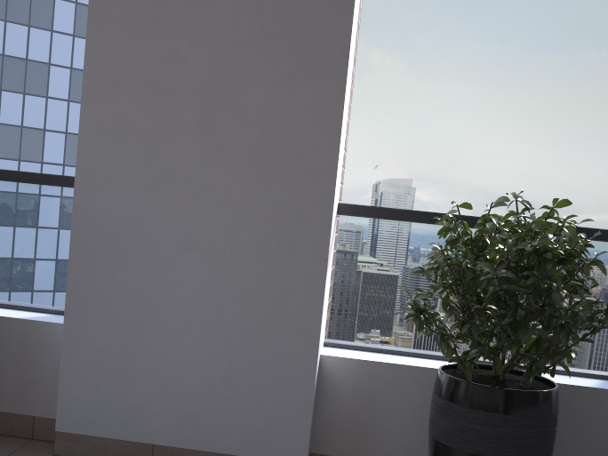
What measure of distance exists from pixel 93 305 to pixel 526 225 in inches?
64.1

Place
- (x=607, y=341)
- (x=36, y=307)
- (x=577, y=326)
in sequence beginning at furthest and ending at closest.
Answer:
(x=36, y=307), (x=607, y=341), (x=577, y=326)

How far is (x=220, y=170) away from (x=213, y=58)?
1.36 ft

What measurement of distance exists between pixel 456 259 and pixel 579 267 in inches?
15.4

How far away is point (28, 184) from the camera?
3392 millimetres

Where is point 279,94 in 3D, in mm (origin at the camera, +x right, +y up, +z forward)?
(-91, 493, 2940)

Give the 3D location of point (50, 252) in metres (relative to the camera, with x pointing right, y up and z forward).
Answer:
(-1.10, -0.10, 3.39)

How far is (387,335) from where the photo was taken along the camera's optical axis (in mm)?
3270

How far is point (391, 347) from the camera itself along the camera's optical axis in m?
3.27

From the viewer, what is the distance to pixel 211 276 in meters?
2.98

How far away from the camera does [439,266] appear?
2639mm

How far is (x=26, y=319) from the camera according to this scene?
3205 mm

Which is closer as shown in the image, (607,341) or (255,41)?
(255,41)

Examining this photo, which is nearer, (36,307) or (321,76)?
(321,76)

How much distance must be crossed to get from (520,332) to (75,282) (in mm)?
1666

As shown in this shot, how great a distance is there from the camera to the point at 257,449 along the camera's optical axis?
2.98 meters

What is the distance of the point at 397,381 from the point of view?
3076 mm

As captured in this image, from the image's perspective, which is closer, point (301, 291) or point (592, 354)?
point (301, 291)

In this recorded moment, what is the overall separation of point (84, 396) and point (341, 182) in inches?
54.4

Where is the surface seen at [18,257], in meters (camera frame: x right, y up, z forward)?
(-1.25, -0.13, 3.40)

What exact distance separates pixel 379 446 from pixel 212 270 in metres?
0.96

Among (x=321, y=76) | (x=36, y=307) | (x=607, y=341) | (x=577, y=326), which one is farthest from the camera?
(x=36, y=307)

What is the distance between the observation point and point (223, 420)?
299 centimetres
